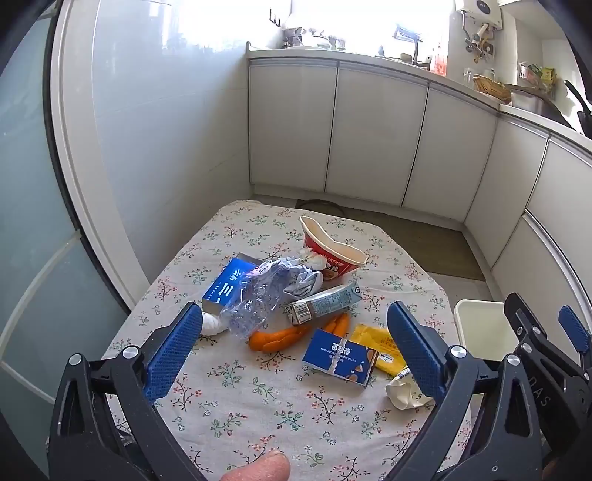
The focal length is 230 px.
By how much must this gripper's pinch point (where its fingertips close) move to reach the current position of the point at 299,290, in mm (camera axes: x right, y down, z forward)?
(6, 40, 220)

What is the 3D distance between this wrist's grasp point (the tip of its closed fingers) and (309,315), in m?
0.21

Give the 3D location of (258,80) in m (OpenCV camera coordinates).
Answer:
(-0.168, -0.730, 0.830)

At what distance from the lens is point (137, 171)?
44.2 centimetres

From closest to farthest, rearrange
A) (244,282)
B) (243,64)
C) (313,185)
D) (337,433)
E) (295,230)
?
(337,433) → (244,282) → (295,230) → (243,64) → (313,185)

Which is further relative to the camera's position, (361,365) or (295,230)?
(295,230)

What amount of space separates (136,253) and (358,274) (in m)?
0.54

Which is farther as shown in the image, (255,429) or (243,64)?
(243,64)

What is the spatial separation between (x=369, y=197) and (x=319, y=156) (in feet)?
1.05

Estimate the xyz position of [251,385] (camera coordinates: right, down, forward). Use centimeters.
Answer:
(-6.3, 20.2, 27.3)

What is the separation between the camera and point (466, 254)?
3.042 feet

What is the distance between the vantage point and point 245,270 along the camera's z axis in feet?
1.29

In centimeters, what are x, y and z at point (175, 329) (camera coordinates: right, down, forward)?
(-5.1, 3.7, 8.2)

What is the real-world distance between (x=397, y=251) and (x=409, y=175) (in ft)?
2.06

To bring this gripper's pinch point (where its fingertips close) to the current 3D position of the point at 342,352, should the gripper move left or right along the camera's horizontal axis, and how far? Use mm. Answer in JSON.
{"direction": "right", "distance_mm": 67}

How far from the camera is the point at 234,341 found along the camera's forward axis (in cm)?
32.6

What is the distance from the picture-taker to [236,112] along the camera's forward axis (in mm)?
843

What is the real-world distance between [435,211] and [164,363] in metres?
1.26

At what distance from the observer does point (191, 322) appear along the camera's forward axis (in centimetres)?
9.4

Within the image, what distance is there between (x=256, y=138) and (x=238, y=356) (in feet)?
3.23

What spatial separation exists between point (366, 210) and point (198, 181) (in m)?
0.83

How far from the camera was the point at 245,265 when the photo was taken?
0.40 meters

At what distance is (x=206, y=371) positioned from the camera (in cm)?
28.0

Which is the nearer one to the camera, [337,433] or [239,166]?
[337,433]

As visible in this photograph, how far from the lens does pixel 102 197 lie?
0.26 metres

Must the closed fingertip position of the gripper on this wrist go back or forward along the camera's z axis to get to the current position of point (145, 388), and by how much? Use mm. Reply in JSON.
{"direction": "back", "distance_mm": 77}

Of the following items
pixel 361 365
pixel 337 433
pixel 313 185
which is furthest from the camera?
pixel 313 185
